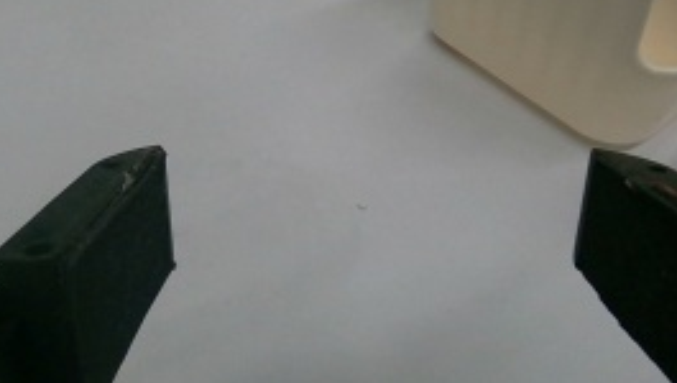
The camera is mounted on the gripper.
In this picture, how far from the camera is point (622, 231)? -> about 3.6 in
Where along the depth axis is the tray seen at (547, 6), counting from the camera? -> about 8.8 in
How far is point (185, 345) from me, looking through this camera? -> about 7.5 in
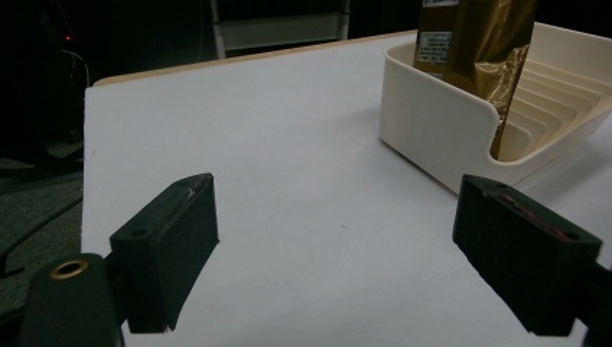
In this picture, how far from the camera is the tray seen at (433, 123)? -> about 10.1 in
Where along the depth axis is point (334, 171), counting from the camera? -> about 11.7 in
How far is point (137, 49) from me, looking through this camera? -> about 62.1 in
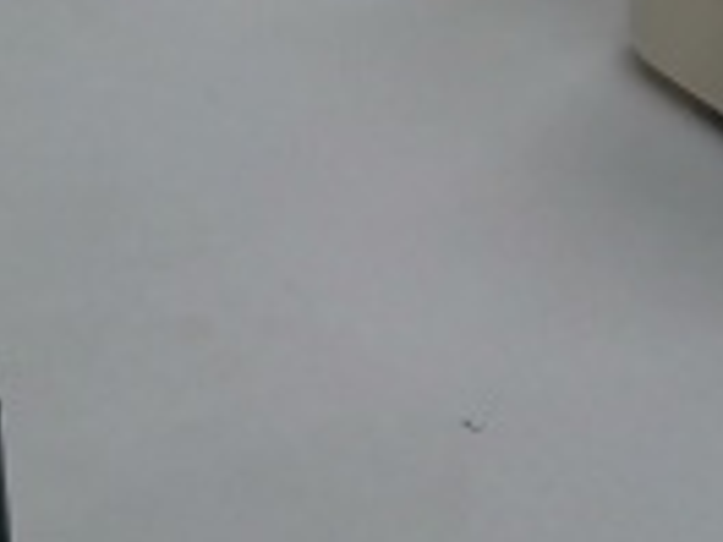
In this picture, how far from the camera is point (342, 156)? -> about 11.0 in
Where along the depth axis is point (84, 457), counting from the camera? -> about 8.4 in
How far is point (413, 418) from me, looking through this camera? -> about 8.7 in
